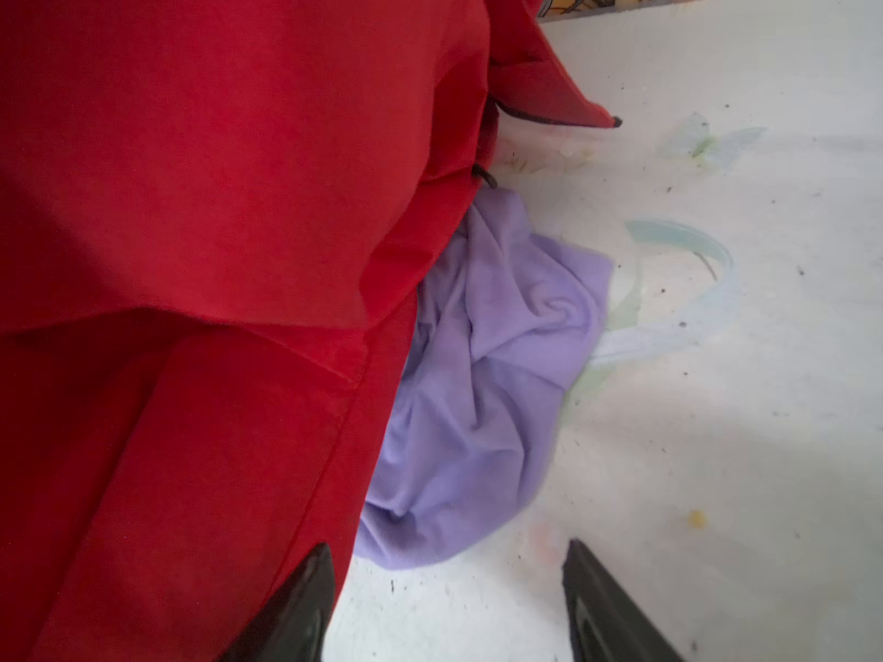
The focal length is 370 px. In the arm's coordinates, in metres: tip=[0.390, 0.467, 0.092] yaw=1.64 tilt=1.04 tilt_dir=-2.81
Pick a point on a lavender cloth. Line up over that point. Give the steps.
Lavender cloth: at (510, 297)
Spot straight below the gripper: (518, 567)
Offset right in the image ~ 0.016 m (measured parallel to the ground, though from here the point appears left of the landing spot)
Offset up in the image ~ 0.102 m
Image right, in the arm's axes = (cos(yaw), sin(yaw)) = (cos(1.64), sin(1.64)) = (-0.069, 0.998)
Image up, in the arm's axes = (-sin(yaw), cos(yaw)) = (-0.998, -0.069)
Move = offset right * image right + offset up * image up = 0.016 * (-0.069, 0.998) + 0.102 * (-0.998, -0.069) = (-0.103, 0.009) m
New position = tip + move = (0.390, 0.467) + (-0.103, 0.009) = (0.287, 0.476) m
Length of the move = sqrt((-0.103)**2 + 0.009**2) = 0.103 m
Lined up before moving (within 0.02 m)? 0.103 >= 0.02, so no
